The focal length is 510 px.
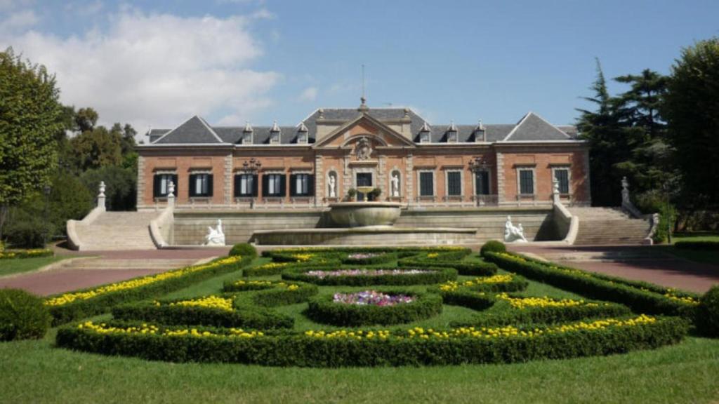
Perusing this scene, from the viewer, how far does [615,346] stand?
651cm

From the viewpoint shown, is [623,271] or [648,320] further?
[623,271]

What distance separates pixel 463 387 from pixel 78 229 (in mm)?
30007

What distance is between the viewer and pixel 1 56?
2538 cm

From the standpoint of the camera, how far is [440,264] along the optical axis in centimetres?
1441

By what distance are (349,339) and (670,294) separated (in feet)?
20.3

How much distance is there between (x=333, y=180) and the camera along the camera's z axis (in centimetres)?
4338

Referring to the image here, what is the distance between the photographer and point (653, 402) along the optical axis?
4.80 metres

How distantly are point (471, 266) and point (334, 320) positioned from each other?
6.77 m

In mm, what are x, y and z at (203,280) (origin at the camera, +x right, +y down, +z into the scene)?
(-4111, 2088, 13609)

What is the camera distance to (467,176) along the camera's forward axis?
144 ft

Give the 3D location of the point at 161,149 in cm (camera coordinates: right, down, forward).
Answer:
(-1640, -440, 4272)

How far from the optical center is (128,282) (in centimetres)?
1208

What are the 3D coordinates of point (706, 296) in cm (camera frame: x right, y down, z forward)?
(506, 138, 752)

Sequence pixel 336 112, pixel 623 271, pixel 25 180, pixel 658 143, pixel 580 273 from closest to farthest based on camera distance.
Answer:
pixel 580 273
pixel 623 271
pixel 25 180
pixel 658 143
pixel 336 112

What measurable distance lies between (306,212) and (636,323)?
2658 cm

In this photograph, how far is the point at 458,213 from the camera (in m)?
31.3

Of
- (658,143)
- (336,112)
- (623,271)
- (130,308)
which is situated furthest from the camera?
(336,112)

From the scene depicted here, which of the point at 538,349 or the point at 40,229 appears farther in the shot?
the point at 40,229

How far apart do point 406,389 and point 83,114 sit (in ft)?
234

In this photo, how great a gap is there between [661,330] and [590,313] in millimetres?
1189

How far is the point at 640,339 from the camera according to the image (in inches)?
263
